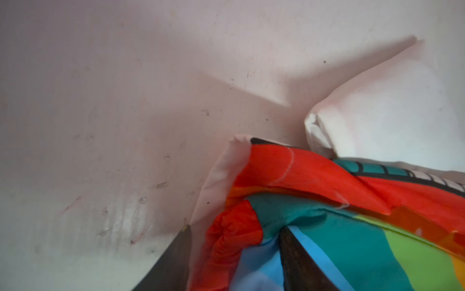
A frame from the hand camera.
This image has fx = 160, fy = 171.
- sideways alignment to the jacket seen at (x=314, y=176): 4.1 centimetres right
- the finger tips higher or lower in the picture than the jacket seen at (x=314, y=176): lower
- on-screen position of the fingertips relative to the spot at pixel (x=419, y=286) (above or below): above
